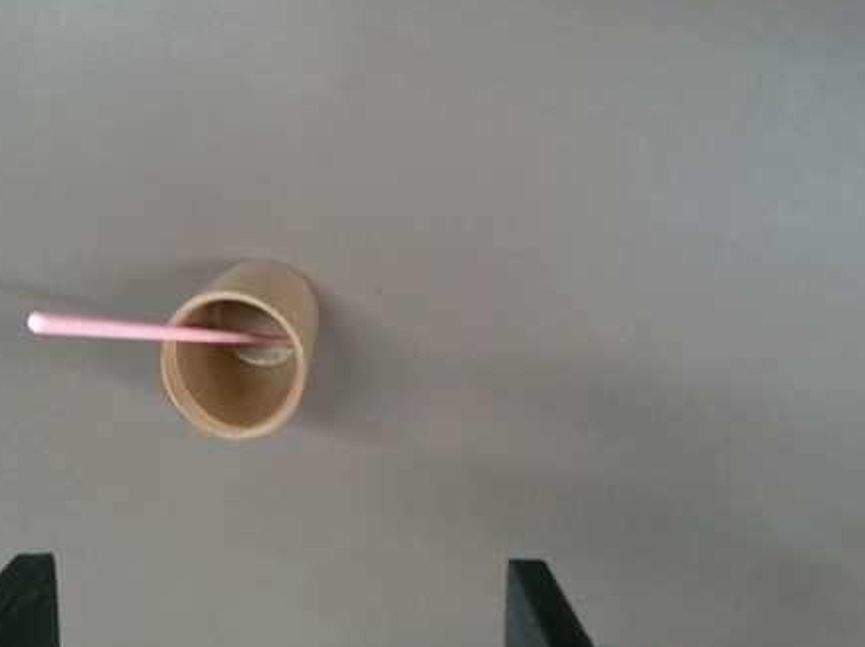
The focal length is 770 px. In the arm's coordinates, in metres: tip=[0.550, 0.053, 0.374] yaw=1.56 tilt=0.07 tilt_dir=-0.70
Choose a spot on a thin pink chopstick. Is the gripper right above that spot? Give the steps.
Thin pink chopstick: at (68, 325)
Going straight down, the gripper lands at: (342, 292)
Gap right in the picture ~ -0.115 m
Gap up in the picture ~ 0.019 m (measured parallel to the ground, though from here the point appears below the landing spot)
Picture right, in the arm's axes = (cos(yaw), sin(yaw)) = (cos(1.56), sin(1.56)) = (0.011, 1.000)
Picture up, in the arm's axes = (-sin(yaw), cos(yaw)) = (-1.000, 0.011)
Move = gap right * picture right + gap up * picture up = -0.115 * (0.011, 1.000) + 0.019 * (-1.000, 0.011) = (-0.020, -0.115) m
Target = tip + move = (0.550, 0.053) + (-0.020, -0.115) = (0.530, -0.062) m
Length of the move = sqrt((-0.020)**2 + (-0.115)**2) = 0.117 m
Lined up (within 0.02 m)? 0.117 >= 0.02, so no
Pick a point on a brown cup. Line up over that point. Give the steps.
Brown cup: at (236, 392)
Going straight down, the gripper lands at: (342, 292)
Gap right in the picture ~ -0.064 m
Gap up in the picture ~ -0.051 m
Picture right, in the arm's axes = (cos(yaw), sin(yaw)) = (cos(1.56), sin(1.56)) = (0.011, 1.000)
Picture up, in the arm's axes = (-sin(yaw), cos(yaw)) = (-1.000, 0.011)
Move = gap right * picture right + gap up * picture up = -0.064 * (0.011, 1.000) + (-0.051) * (-1.000, 0.011) = (0.050, -0.065) m
Target = tip + move = (0.550, 0.053) + (0.050, -0.065) = (0.600, -0.012) m
Length of the move = sqrt(0.050**2 + (-0.065)**2) = 0.082 m
Lined up before moving (within 0.02 m)? 0.082 >= 0.02, so no
